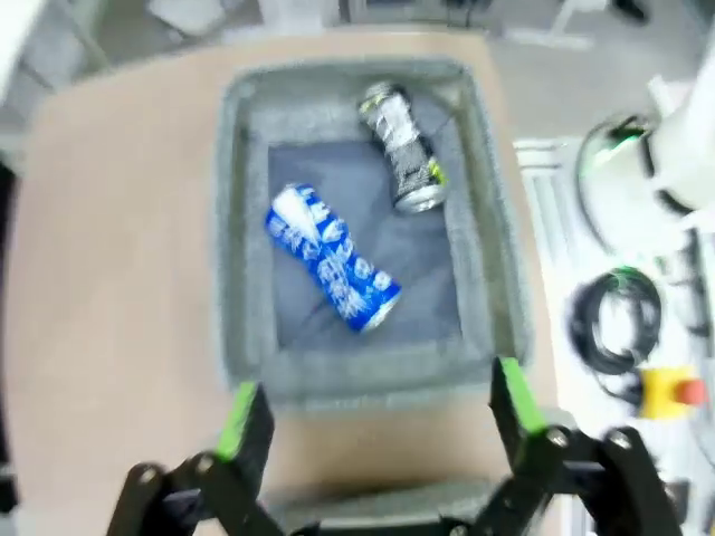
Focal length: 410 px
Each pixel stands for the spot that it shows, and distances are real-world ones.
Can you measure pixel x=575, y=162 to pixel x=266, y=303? 0.486 metres
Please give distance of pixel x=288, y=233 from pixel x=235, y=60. 0.252 metres
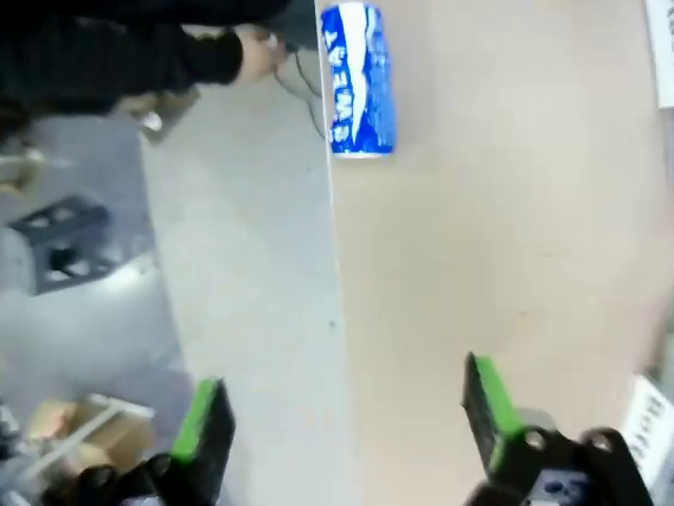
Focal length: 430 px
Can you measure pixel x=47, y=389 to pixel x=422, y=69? 2.865 metres
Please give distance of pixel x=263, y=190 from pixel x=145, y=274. 0.694 metres
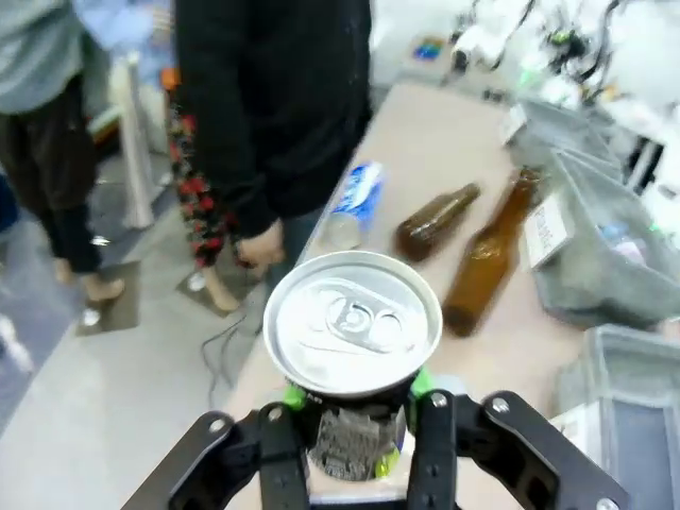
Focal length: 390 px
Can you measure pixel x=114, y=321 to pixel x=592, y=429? 1.618 metres
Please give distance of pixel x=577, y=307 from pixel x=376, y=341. 0.416 metres
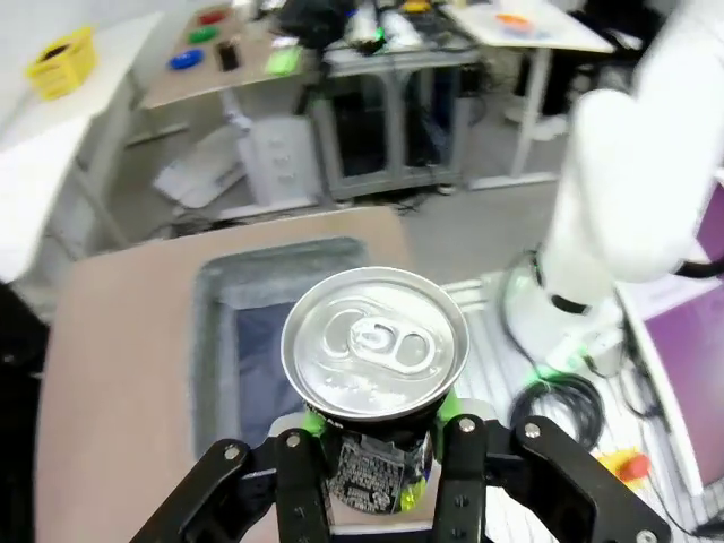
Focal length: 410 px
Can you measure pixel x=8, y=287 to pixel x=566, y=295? 0.863 metres
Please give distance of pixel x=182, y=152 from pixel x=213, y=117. 0.366 metres
